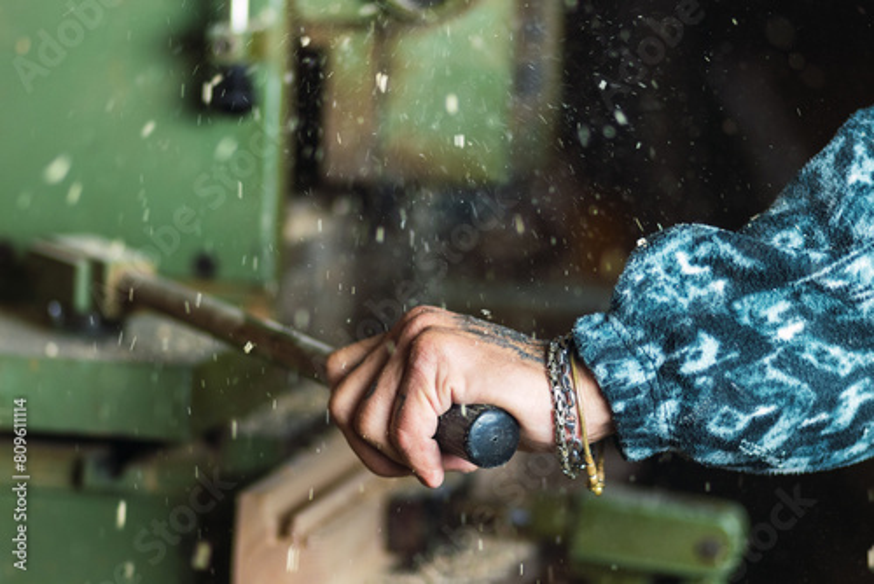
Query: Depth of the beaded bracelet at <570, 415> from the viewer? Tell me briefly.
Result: Measured from the camera, the beaded bracelet at <570, 415> is 68.1 centimeters away.
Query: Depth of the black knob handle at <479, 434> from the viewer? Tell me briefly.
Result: Measured from the camera, the black knob handle at <479, 434> is 66.7 centimeters away.
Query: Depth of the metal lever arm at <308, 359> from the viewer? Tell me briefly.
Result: Measured from the camera, the metal lever arm at <308, 359> is 81.0 centimeters away.
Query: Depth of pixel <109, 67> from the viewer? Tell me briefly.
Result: Measured from the camera, pixel <109, 67> is 106.1 centimeters away.
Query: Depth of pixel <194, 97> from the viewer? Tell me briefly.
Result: Measured from the camera, pixel <194, 97> is 109.0 centimeters away.
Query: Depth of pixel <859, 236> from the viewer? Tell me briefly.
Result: Measured from the camera, pixel <859, 236> is 66.8 centimeters away.
